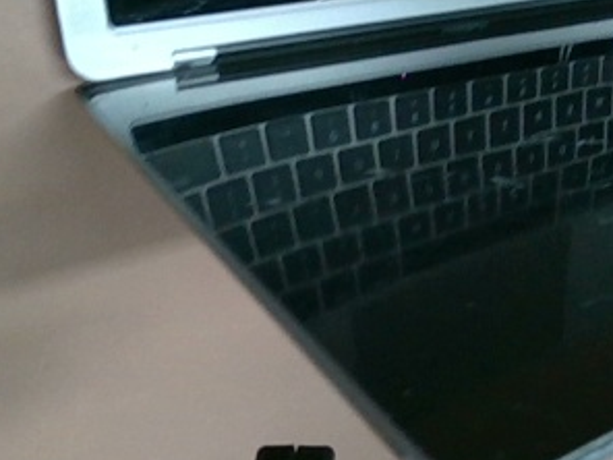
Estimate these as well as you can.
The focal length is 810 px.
Out of the point at x=85, y=262 and the point at x=249, y=170, which one is the farther away?
the point at x=85, y=262

Please give distance of the point at x=85, y=262 from the point at x=340, y=289. (Unit: centimetres) Roughly is fine.
~15cm

Please identify which of the point at x=342, y=92 and the point at x=493, y=32 is nearest the camera.
the point at x=342, y=92

